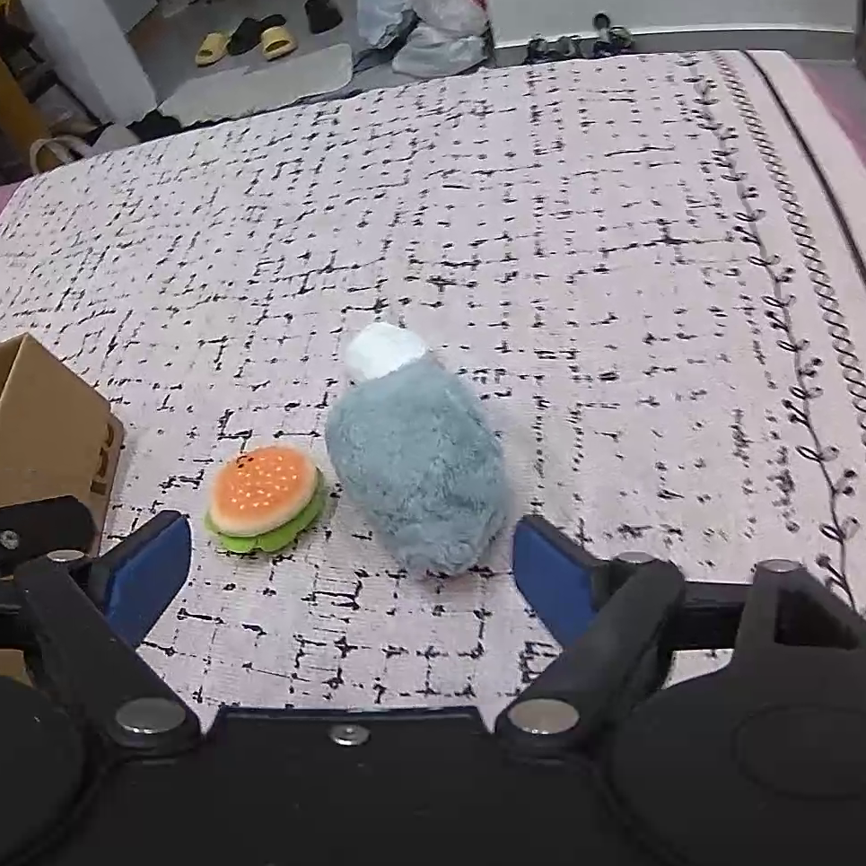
For the blue-grey plush at <416, 457> to reach the location of the plush hamburger at <266, 493>, what distances along the camera's left/right, up/down and forward/back are needed? Answer in centimetres.
6.8 cm to the left, then 2.6 cm down, then 5.2 cm forward

Could you check if the box at <7, 424> is to the left or right of the plush hamburger at <266, 493> in this image?
Left

Is the width of the blue-grey plush at <416, 457> under 3.1 cm? (yes/no)
No

Do you think the plush hamburger at <266, 493> is narrow enough for the gripper fingers if they open to 12 cm? (yes/no)
Yes

